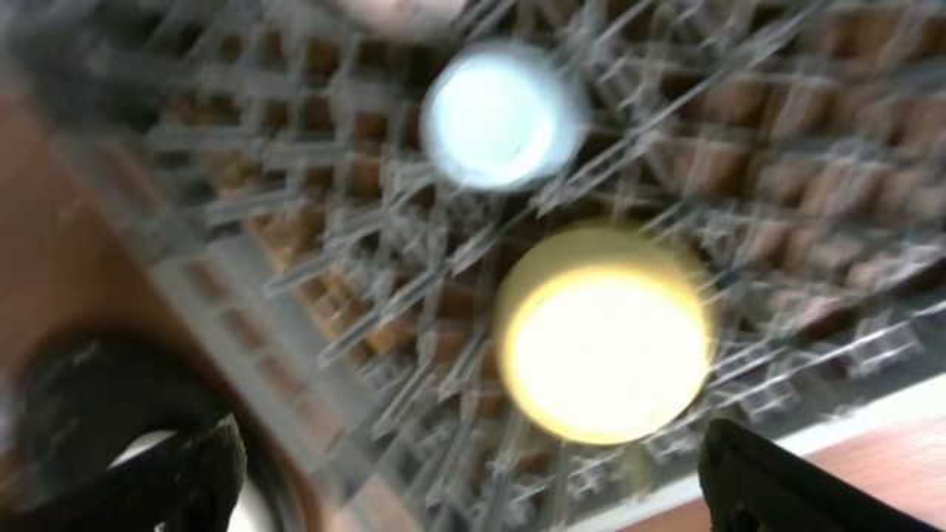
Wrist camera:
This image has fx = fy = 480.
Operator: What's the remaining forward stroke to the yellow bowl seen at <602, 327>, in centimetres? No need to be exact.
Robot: 13 centimetres
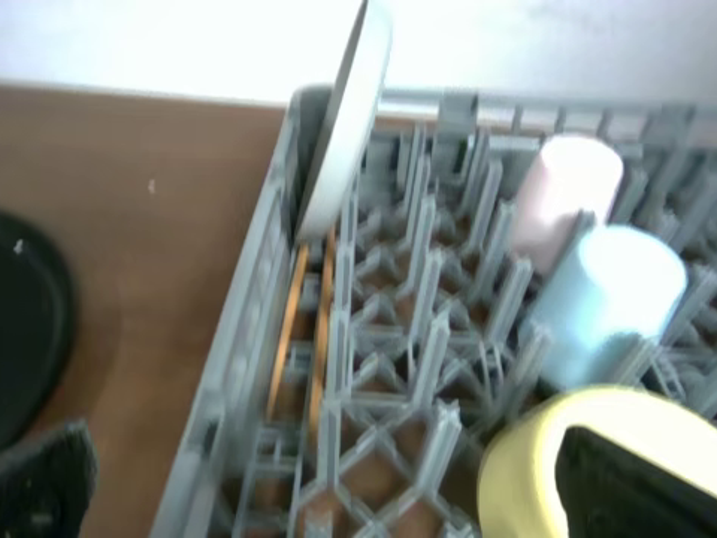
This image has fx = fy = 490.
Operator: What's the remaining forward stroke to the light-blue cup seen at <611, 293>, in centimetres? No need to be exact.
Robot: 15 centimetres
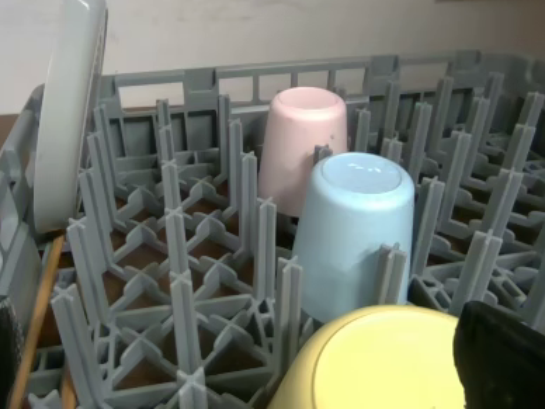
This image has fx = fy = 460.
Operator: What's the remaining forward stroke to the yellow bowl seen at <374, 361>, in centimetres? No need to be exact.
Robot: 5 centimetres
